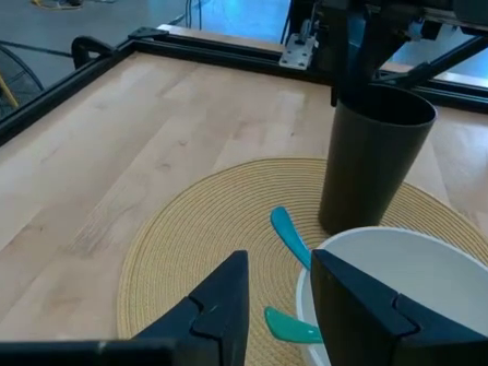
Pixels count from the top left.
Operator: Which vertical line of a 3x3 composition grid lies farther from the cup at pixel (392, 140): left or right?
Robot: left
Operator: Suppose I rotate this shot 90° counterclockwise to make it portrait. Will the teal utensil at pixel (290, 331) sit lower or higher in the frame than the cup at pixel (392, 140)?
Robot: lower
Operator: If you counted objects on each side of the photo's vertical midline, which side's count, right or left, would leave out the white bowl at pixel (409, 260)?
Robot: left
